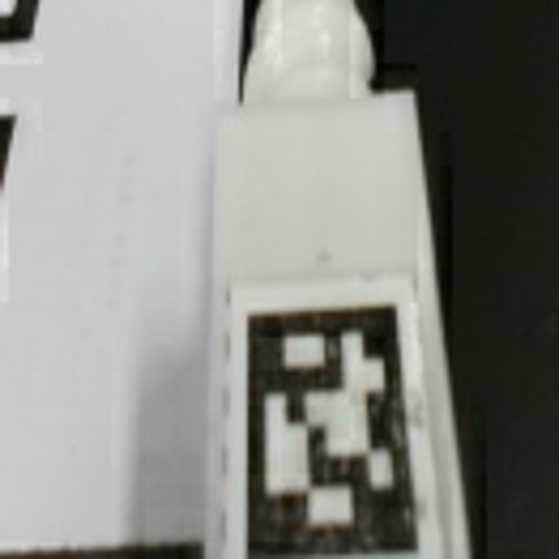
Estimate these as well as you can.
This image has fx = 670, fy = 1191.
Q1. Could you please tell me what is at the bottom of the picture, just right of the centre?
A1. It is a black-and-white blocky marker tag on a pale, flat-faced part.

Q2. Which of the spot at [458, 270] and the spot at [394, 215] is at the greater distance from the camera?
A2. Of the spot at [458, 270] and the spot at [394, 215], the one farther from the camera is the spot at [458, 270].

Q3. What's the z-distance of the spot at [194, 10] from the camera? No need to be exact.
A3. The z-distance from the camera to the spot at [194, 10] is 16 cm.

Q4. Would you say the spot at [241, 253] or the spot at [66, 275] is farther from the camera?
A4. Between the spot at [241, 253] and the spot at [66, 275], the object deeper in the scene is the spot at [66, 275].

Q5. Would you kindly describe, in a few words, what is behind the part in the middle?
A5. A white sheet and a dark area

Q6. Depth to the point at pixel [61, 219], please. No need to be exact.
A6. Along the camera's viewing axis, the point at pixel [61, 219] is 14 cm out.

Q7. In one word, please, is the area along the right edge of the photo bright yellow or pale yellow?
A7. Black

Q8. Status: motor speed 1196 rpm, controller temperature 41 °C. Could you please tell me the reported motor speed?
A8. 1196 rpm

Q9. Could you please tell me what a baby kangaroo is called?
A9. A baby kangaroo is called a joey.

